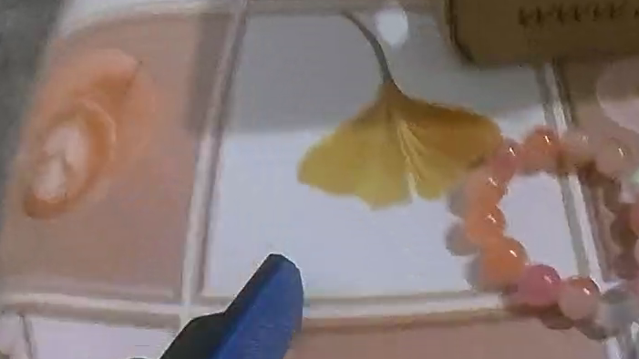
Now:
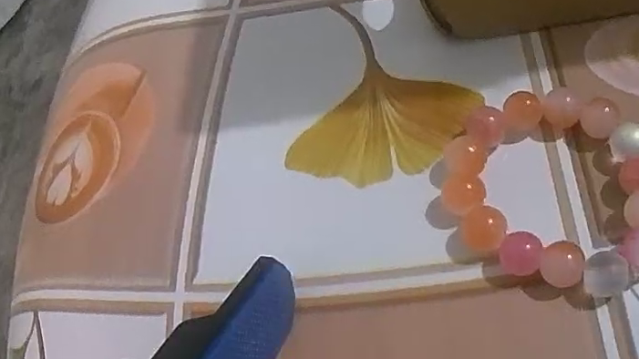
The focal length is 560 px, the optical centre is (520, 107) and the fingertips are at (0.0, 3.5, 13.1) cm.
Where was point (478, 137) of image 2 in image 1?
[497, 169]
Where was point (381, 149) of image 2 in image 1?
[397, 172]
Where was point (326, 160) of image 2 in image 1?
[340, 178]
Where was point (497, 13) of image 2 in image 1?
[517, 44]
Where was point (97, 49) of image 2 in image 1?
[89, 32]
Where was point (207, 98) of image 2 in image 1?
[211, 99]
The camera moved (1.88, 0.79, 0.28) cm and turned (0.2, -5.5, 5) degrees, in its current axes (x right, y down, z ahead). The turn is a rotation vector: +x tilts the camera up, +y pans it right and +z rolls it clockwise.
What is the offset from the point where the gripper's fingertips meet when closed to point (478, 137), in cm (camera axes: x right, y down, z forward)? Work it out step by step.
In image 1: (497, 169)
Lens distortion: small
Without the rotation = (497, 169) rotated by (-0.2, 5.5, -5) degrees = (556, 170)
Shift in x = 556 - 478 = 78 px
Pixels from centre = 556 - 520 = 36 px
Depth = (focal length * move right - pixels from centre * move ahead) / shift = (560 * 1.88 - 36 * 0.28) / 78 = (1052.8 - 10.08) / 78 = 1042.72 / 78 = 13.4 cm
Right of the camera = (x - centre x) * depth / focal length = (478 - 520) * 13.4 / 560 = -1.0 cm
Down from the camera = (y - centre y) * depth / focal length = (137 - 107) * 13.4 / 560 = 0.7 cm
Offset = (right, down, depth) - fingertips = (-1.0, 0.7, 13.4) - (0.0, 3.5, 13.1) = (-1.0, -2.8, 0.3) cm
Would closing now pinch that exact spot? no
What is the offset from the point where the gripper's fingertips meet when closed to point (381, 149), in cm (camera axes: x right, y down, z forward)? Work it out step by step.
In image 1: (397, 172)
Lens distortion: small
Without the rotation = (397, 172) rotated by (-0.2, 5.5, -5) degrees = (458, 181)
Shift in x = 458 - 381 = 77 px
Pixels from centre = 458 - 520 = -62 px
Depth = (focal length * move right - pixels from centre * move ahead) / shift = (560 * 1.88 - (-62) * 0.28) / 77 = (1052.8 - (-17.36)) / 77 = 1070.16 / 77 = 13.9 cm
Right of the camera = (x - centre x) * depth / focal length = (381 - 520) * 13.9 / 560 = -3.5 cm
Down from the camera = (y - centre y) * depth / focal length = (149 - 107) * 13.9 / 560 = 1.0 cm
Offset = (right, down, depth) - fingertips = (-3.5, 1.0, 13.9) - (0.0, 3.5, 13.1) = (-3.5, -2.5, 0.8) cm
Would closing now pinch that exact spot? no
